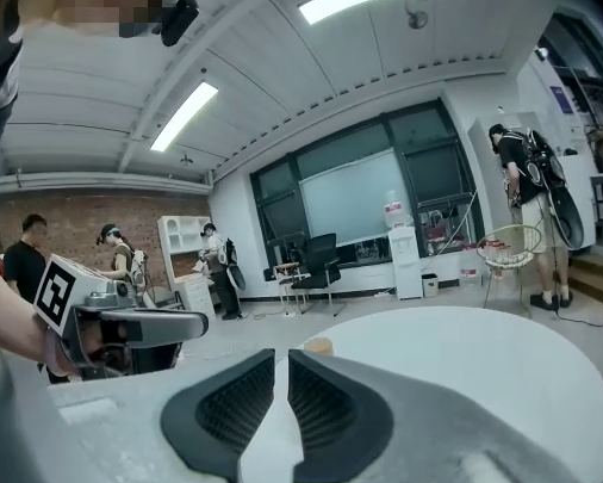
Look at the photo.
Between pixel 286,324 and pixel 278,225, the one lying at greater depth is pixel 278,225.
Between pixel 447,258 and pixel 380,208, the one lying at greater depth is pixel 380,208.
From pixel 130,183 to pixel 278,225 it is 2.62 meters.
